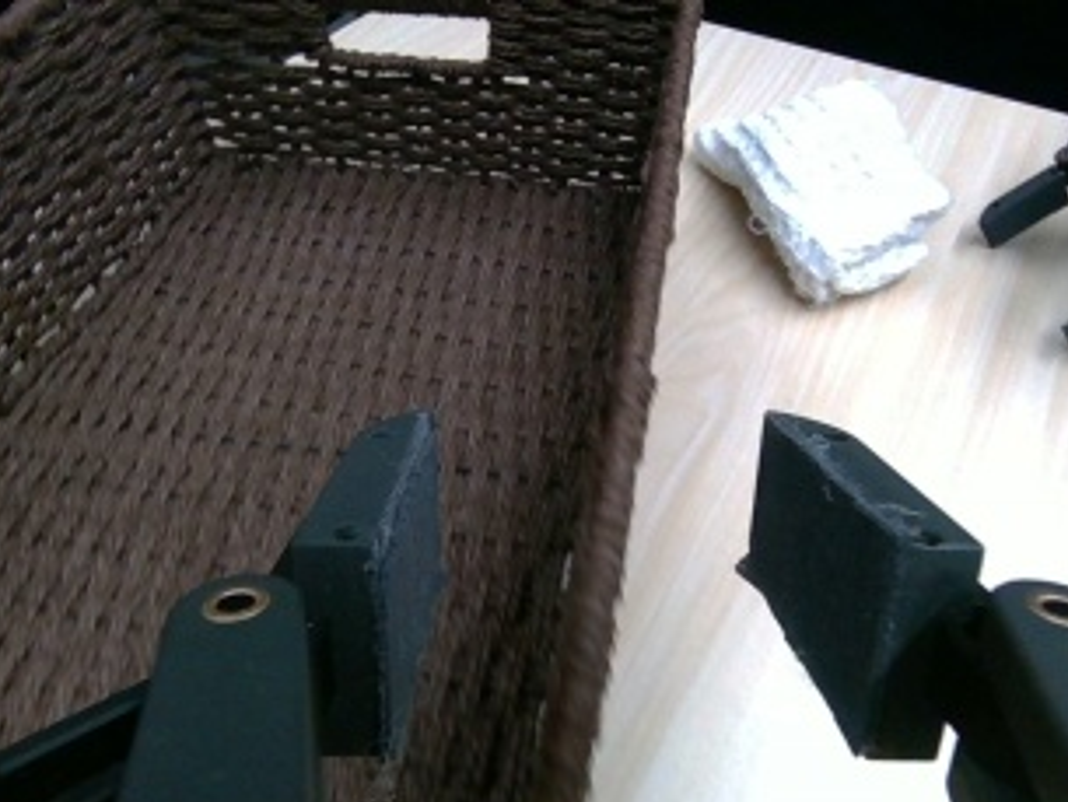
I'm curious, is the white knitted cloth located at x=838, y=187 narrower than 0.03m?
No

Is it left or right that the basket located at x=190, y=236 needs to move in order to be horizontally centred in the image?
Right

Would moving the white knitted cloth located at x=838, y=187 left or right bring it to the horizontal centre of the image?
Left

